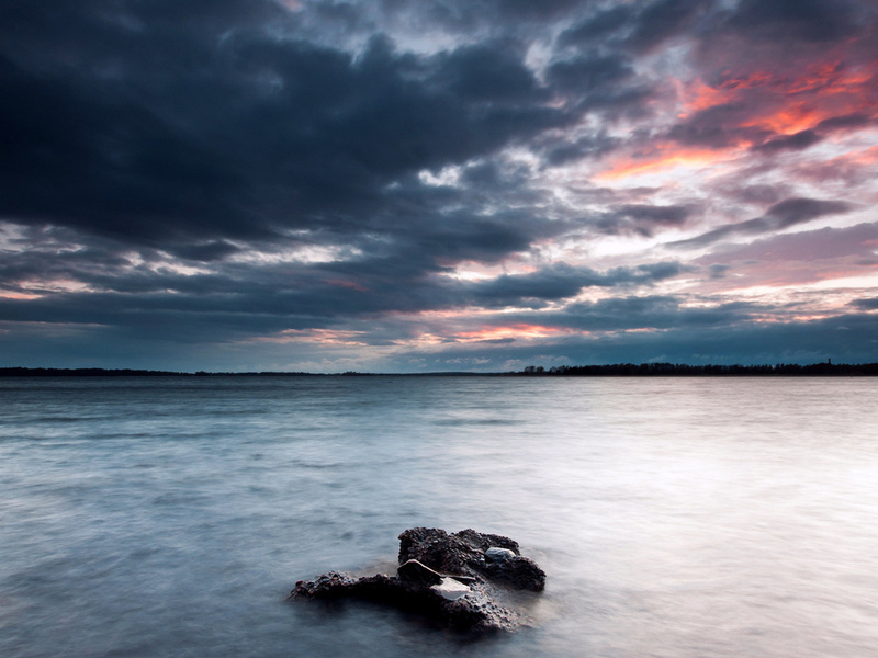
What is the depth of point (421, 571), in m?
4.039
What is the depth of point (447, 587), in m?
3.729
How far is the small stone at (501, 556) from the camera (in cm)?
439.8
